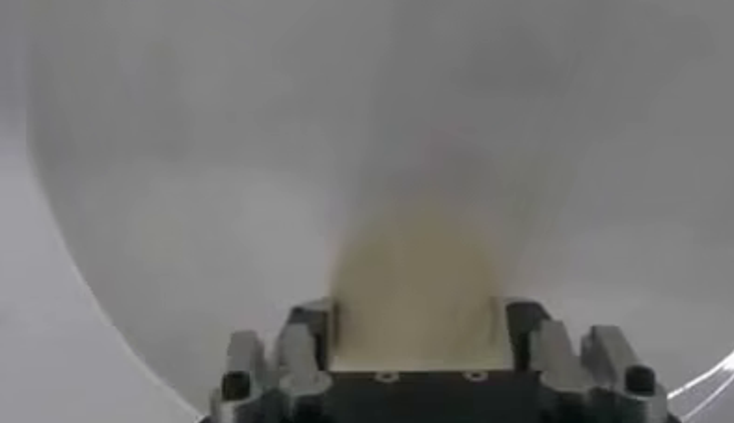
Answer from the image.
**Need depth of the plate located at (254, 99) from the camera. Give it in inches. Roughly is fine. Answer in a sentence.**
The range from the camera to the plate located at (254, 99) is 9 in.

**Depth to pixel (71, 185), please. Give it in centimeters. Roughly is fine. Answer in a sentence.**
The camera sees pixel (71, 185) at a depth of 22 cm.

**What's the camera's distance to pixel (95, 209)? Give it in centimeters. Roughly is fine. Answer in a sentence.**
The camera sees pixel (95, 209) at a depth of 22 cm.

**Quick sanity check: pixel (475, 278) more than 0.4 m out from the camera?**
nope

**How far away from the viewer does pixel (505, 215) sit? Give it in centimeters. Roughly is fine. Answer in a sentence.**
Pixel (505, 215) lies at roughly 24 cm from the camera.

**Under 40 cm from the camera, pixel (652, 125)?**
yep

